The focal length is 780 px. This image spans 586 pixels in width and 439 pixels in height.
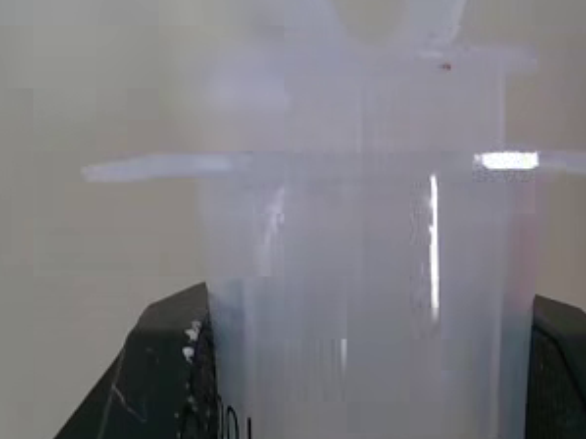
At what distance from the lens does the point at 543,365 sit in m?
0.078

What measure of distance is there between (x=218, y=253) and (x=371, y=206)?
17 millimetres

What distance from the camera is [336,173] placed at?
0.075 metres

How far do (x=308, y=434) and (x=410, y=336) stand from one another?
1.4cm

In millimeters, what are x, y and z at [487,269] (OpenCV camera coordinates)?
(19, 5, 78)

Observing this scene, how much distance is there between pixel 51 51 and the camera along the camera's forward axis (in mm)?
134

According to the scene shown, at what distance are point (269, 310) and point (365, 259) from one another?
1.1 centimetres

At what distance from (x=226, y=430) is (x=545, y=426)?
0.033 meters

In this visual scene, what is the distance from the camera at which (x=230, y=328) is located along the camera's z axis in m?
0.082

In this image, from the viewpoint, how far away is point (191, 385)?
7.3 cm

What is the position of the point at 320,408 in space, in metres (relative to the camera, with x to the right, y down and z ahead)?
(0.003, 0.019, 0.077)

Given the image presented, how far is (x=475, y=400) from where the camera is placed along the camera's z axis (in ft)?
0.253

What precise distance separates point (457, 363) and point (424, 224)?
0.014 m

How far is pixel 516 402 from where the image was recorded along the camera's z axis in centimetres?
8.0

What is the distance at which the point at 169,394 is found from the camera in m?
0.071

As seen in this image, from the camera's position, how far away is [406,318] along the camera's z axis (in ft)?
0.248

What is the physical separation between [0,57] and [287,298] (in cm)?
8.4

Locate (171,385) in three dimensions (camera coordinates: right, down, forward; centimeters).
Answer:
(-1.2, 1.6, 7.2)
